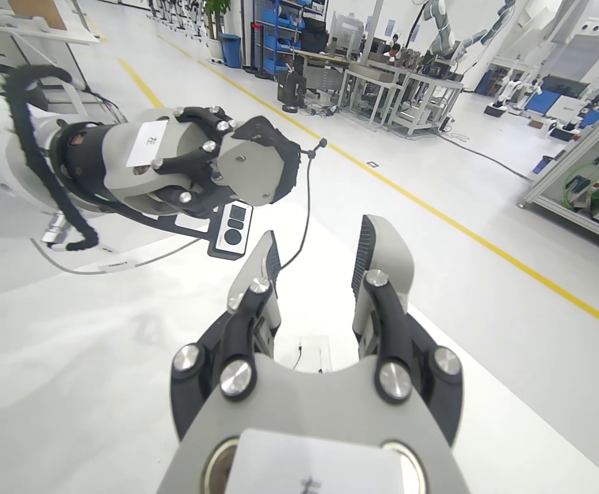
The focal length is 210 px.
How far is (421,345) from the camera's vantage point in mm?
69

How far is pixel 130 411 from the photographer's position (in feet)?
0.78

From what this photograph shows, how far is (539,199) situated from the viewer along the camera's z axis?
2266mm

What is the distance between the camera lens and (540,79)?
4.80 metres

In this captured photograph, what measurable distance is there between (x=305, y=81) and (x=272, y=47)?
1.48 m

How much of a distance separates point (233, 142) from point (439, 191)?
2656 millimetres

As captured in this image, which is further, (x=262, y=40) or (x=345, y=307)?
(x=262, y=40)

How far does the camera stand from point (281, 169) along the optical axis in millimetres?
144

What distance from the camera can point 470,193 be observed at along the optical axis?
2427 millimetres

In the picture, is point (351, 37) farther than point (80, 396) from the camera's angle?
Yes

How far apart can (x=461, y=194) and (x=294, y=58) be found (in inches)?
129.82

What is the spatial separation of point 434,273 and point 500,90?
678.5cm

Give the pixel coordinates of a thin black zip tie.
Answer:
(307,195)

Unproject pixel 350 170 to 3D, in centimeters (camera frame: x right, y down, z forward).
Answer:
(36.6, -67.2, 229.9)

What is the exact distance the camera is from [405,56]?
3376 millimetres

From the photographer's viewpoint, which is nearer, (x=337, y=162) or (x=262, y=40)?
(x=337, y=162)

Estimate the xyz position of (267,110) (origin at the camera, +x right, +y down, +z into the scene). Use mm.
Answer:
(-763, -1833, 3160)

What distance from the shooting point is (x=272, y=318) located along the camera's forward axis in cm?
8.7
